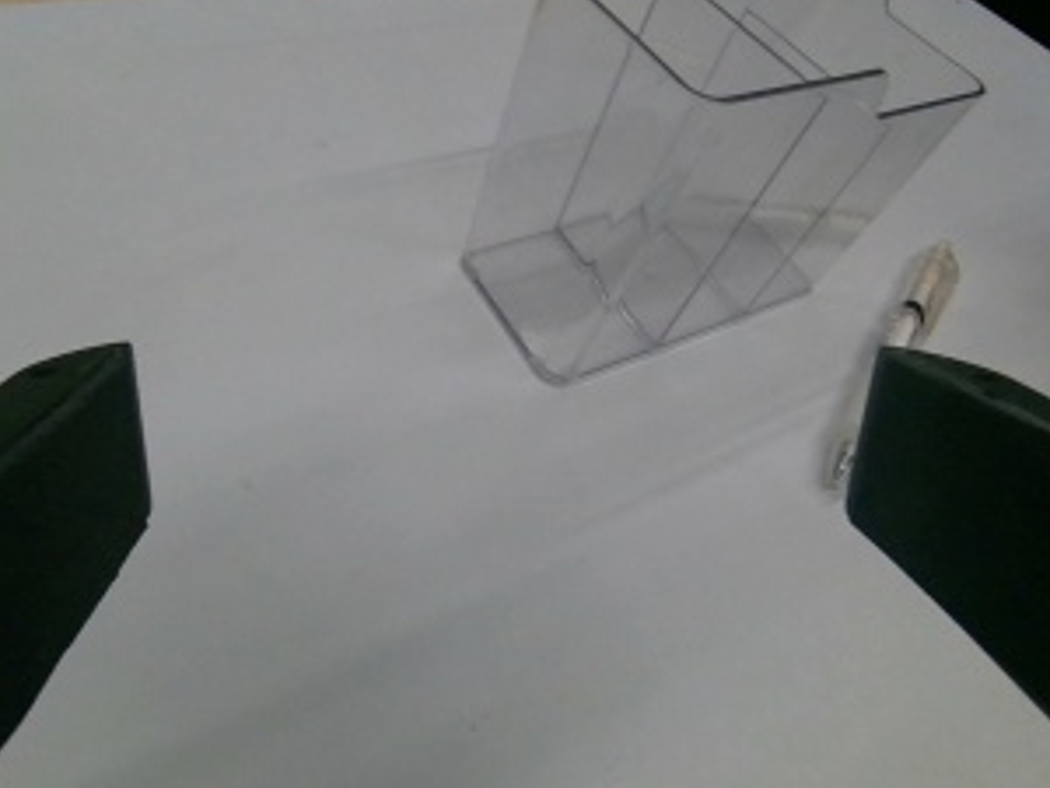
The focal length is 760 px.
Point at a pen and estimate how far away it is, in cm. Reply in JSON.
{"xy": [936, 278], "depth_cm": 29.0}
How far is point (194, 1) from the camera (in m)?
0.32
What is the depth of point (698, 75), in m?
0.20
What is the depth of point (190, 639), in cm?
16.9
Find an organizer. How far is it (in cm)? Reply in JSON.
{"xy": [733, 103], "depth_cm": 15.4}
